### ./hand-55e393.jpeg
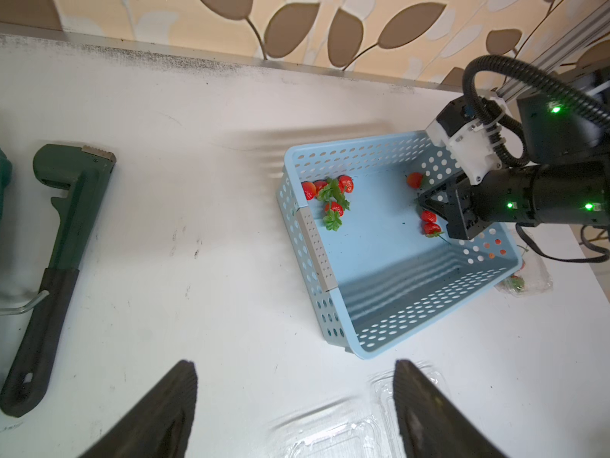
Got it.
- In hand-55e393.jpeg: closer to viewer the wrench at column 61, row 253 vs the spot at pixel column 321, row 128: the wrench at column 61, row 253
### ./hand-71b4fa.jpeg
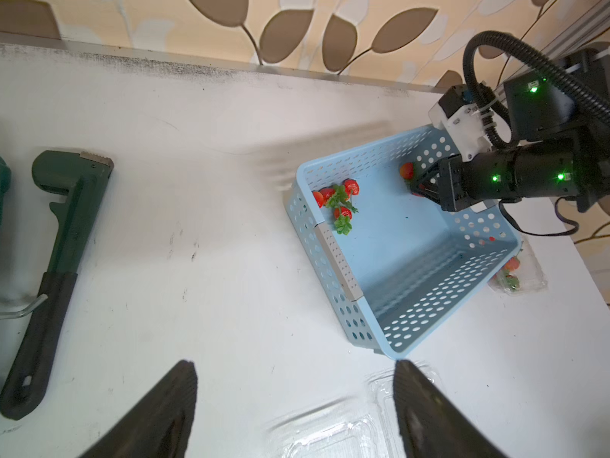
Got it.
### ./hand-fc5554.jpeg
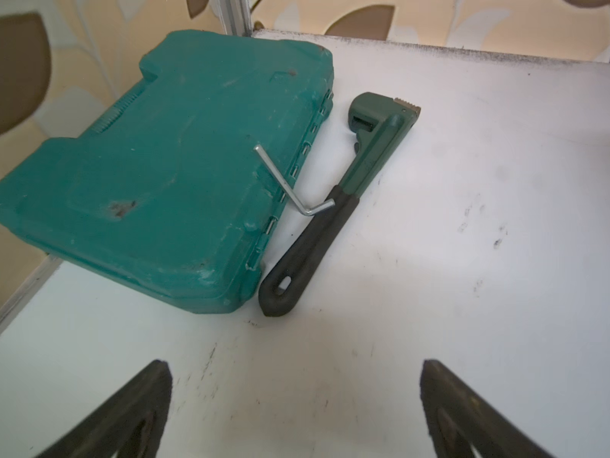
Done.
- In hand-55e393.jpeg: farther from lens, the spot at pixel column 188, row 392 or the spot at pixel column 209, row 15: the spot at pixel column 209, row 15
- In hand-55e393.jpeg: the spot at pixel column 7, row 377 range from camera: 189 mm
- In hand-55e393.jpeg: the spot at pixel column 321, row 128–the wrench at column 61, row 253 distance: 355 mm
